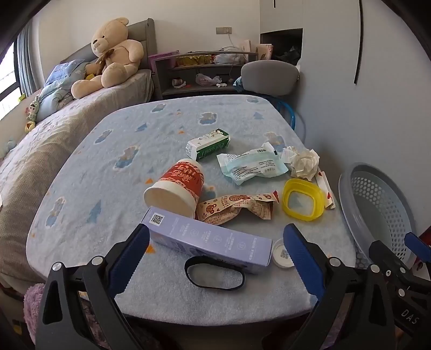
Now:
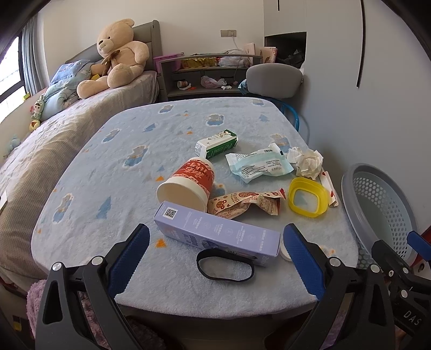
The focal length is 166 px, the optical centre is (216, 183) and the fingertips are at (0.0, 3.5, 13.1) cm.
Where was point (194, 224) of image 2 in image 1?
[181, 231]
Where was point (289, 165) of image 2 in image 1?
[284, 165]
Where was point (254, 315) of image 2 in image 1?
[246, 323]
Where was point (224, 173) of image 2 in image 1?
[215, 175]
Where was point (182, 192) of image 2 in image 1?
[169, 197]
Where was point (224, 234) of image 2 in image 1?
[212, 242]
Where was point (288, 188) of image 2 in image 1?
[282, 190]
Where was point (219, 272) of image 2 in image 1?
[208, 280]
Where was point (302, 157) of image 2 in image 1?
[297, 156]
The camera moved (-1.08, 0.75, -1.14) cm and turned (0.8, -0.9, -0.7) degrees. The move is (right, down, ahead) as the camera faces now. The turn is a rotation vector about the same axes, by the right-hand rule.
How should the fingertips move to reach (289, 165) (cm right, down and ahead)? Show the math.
Match in image 1: (284, 165)
Lens distortion: small
With the camera's turn undone = (284, 165) rotated by (-0.8, 0.9, 0.7) degrees = (287, 168)
Shift in y = 168 - 165 = 3 px, too small to triangulate
Estimated depth ~ 28.2 cm
Right of the camera ~ 13.5 cm
Down from the camera ~ -3.4 cm
Offset = (right, down, depth) - fingertips = (13.5, -3.4, 28.2) - (0.0, 3.5, 13.1) = (13.5, -6.9, 15.1) cm
If I closed now, would that point be between the fingertips? no
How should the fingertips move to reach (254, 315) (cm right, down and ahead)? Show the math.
Match in image 1: (246, 323)
Lens distortion: too large to triangulate
Estimated depth ~ 14.3 cm
Right of the camera ~ 4.4 cm
Down from the camera ~ 15.1 cm
Offset = (right, down, depth) - fingertips = (4.4, 15.1, 14.3) - (0.0, 3.5, 13.1) = (4.4, 11.6, 1.2) cm
If I closed now, would that point be between the fingertips? no
